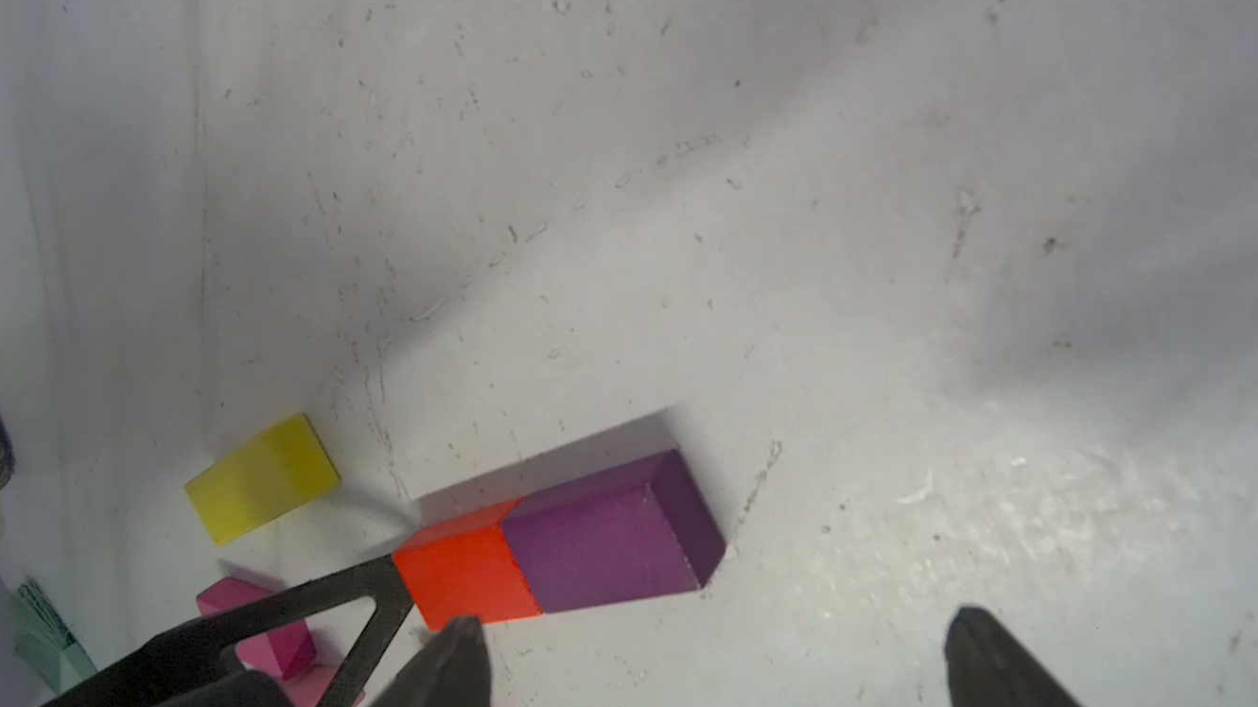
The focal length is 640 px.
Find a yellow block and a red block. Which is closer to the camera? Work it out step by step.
Yellow block: at (278, 473), depth ≈ 23.0 cm
Red block: at (455, 563), depth ≈ 19.3 cm
Comparison: 19.3 < 23.0
Answer: red block
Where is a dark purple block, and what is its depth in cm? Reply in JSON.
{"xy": [613, 536], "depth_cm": 15.8}
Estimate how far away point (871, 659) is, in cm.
15.2
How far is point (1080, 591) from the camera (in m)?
0.125
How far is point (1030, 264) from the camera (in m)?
0.112
